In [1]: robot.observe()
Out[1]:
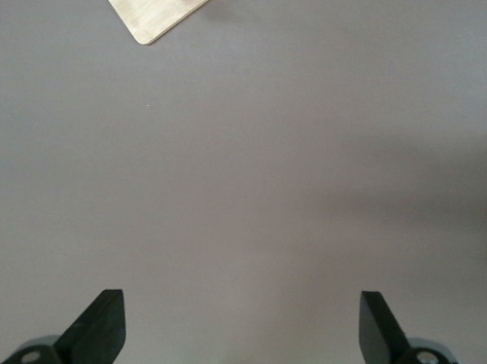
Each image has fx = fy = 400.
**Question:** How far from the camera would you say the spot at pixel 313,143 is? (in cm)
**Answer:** Around 61 cm.

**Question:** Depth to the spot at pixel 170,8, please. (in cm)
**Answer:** The spot at pixel 170,8 sits about 58 cm away.

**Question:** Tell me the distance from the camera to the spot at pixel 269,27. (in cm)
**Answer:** About 58 cm from the camera.

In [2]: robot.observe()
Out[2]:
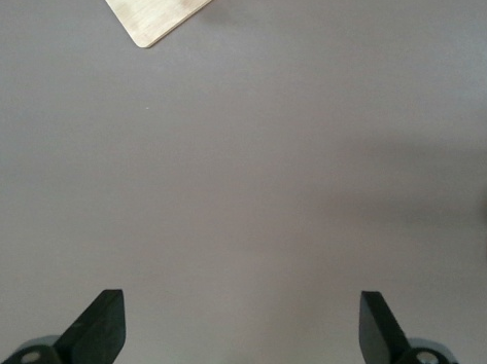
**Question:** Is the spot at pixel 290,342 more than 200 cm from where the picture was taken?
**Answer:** No

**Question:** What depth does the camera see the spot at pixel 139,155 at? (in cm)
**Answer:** About 65 cm.

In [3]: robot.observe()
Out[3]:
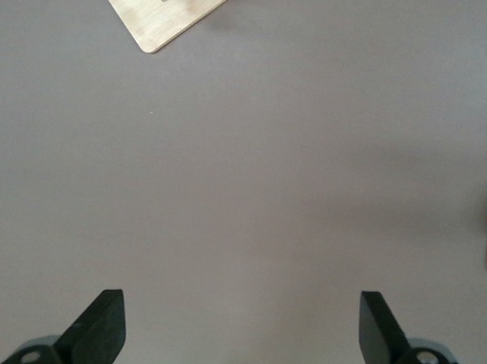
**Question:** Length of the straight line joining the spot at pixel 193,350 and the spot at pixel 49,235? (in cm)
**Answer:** Somewhere around 32 cm.

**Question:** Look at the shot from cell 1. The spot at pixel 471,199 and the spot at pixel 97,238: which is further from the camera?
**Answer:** The spot at pixel 97,238 is deeper.

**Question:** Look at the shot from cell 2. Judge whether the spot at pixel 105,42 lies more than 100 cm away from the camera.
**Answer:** No

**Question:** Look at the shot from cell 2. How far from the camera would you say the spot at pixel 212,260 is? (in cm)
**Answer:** Looks like 68 cm.

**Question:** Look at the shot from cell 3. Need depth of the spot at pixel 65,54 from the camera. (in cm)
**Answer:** Roughly 64 cm from the viewpoint.

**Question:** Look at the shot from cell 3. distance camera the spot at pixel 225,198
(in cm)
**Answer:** Roughly 66 cm.

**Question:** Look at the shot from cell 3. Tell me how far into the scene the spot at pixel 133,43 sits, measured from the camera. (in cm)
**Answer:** Close to 62 cm.

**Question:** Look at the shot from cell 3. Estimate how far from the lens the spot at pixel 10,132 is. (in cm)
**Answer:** Looks like 68 cm.

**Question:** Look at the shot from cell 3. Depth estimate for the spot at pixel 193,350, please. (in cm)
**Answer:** It's 73 cm away.

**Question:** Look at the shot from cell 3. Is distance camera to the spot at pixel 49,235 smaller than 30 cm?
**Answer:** No

